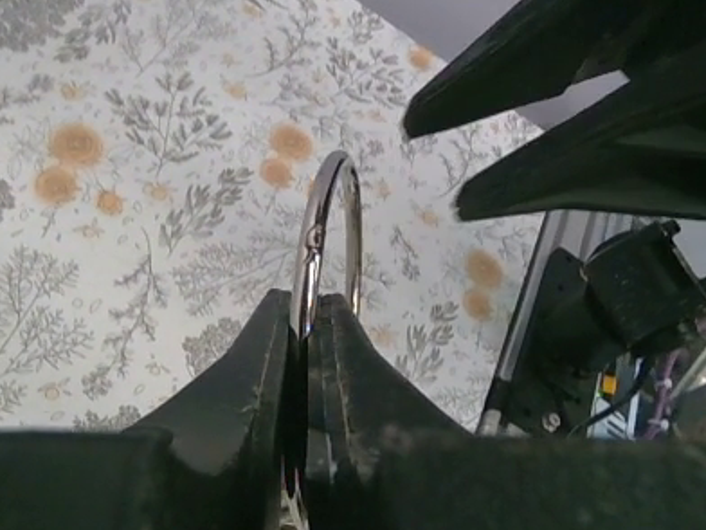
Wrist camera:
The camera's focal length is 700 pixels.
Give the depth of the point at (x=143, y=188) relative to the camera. About 0.515 meters from the camera.
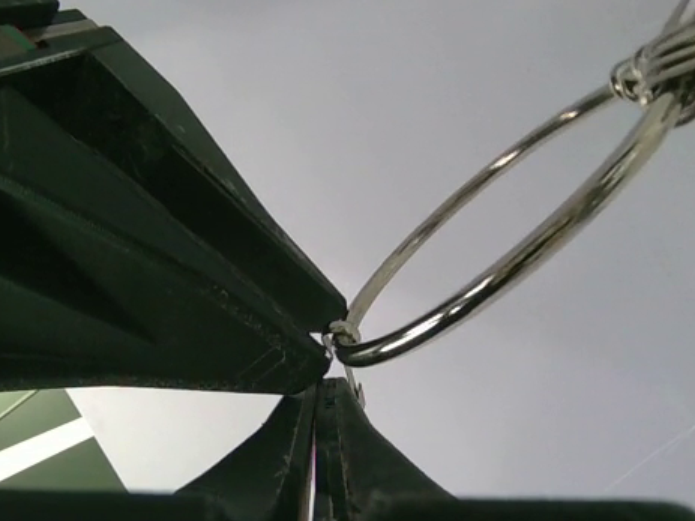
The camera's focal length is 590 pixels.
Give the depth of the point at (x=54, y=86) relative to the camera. About 0.116 meters from the camera.
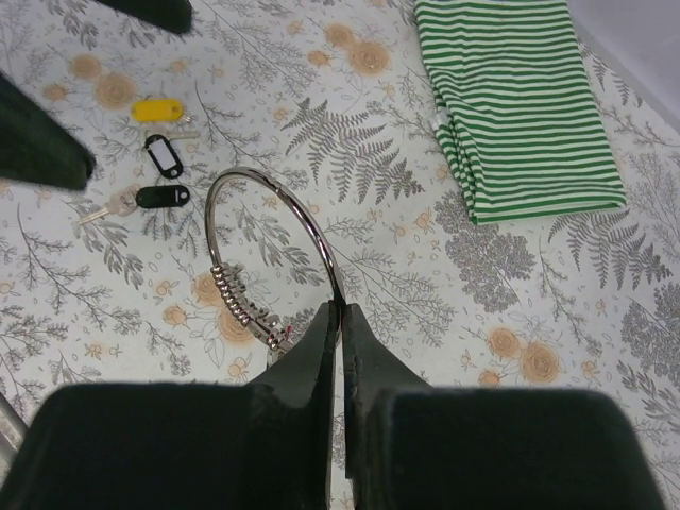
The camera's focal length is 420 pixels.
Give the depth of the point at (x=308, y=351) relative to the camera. About 0.099 meters from the camera.
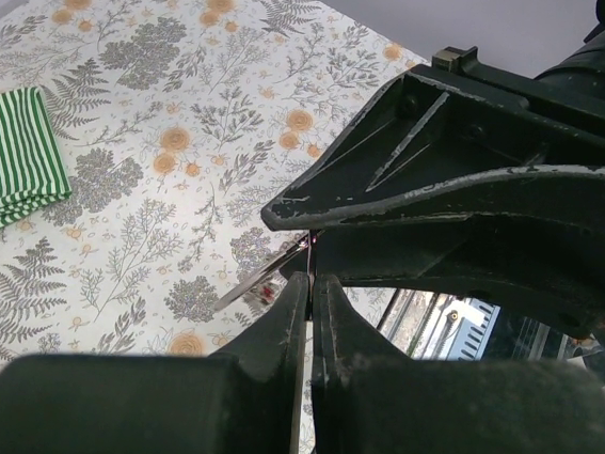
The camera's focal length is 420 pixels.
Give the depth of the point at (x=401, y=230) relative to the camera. About 0.171 meters from the camera.
